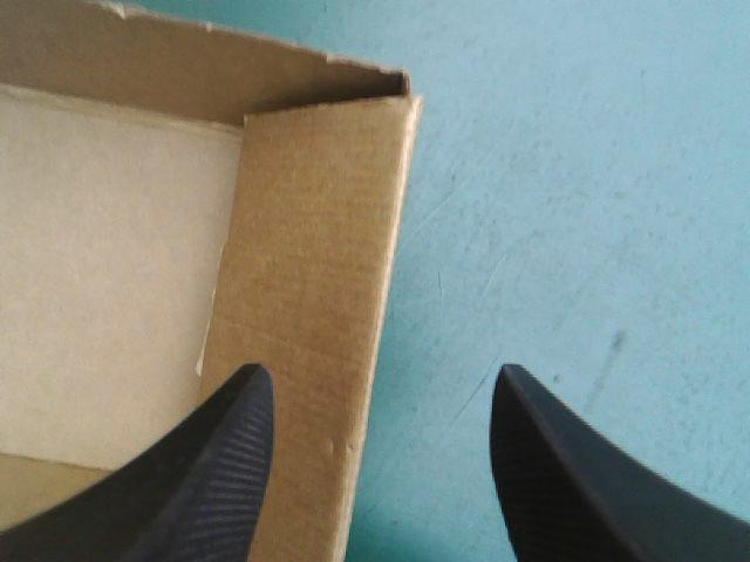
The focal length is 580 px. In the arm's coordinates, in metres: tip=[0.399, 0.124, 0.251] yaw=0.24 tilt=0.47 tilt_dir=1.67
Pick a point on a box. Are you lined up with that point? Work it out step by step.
Box: at (202, 175)
Spot straight below the gripper: (350, 352)
Offset right in the picture ≈ -0.074 m
Offset up in the picture ≈ 0.084 m
Picture right, in the arm's axes = (cos(yaw), sin(yaw)) = (cos(0.24), sin(0.24)) = (0.971, 0.238)
Picture up, in the arm's axes = (-sin(yaw), cos(yaw)) = (-0.238, 0.971)
Move = offset right * picture right + offset up * picture up = -0.074 * (0.971, 0.238) + 0.084 * (-0.238, 0.971) = (-0.092, 0.064) m
Goal = tip + move = (0.399, 0.124) + (-0.092, 0.064) = (0.307, 0.188) m
Length of the move = sqrt((-0.092)^2 + 0.064^2) = 0.112 m
Lined up (within 0.02 m)? 0.112 >= 0.02, so no
